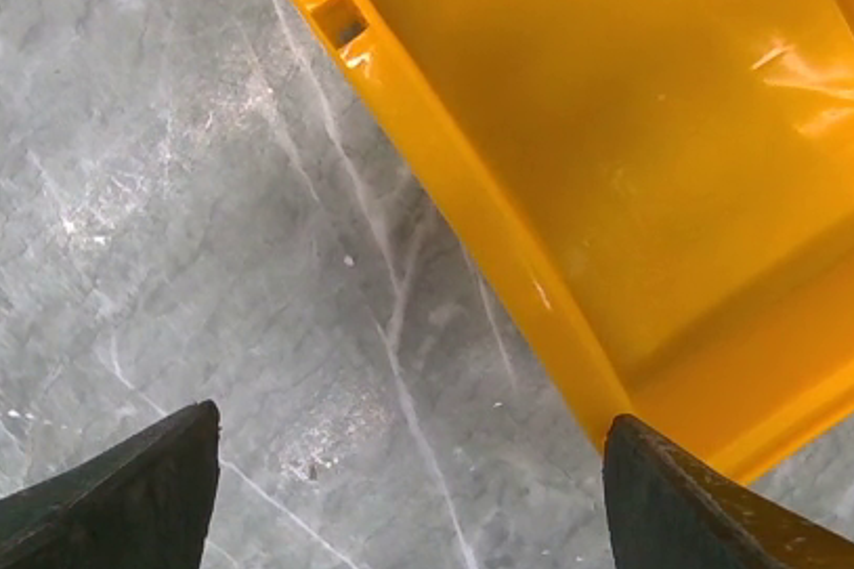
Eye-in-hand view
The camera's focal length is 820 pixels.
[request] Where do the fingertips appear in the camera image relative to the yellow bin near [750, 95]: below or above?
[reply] below
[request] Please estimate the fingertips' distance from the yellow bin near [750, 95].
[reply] 131mm
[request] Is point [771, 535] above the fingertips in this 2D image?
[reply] no
